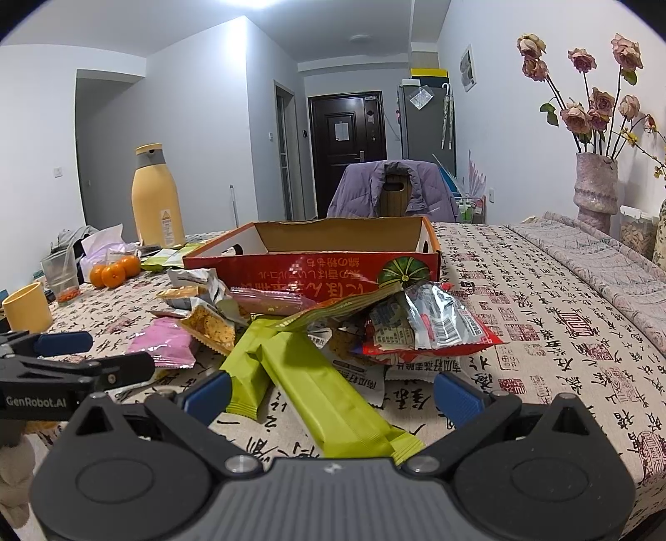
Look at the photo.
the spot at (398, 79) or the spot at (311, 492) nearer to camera The spot at (311, 492)
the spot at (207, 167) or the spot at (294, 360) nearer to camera The spot at (294, 360)
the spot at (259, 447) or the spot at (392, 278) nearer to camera The spot at (259, 447)
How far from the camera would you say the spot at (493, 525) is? Around 35 mm
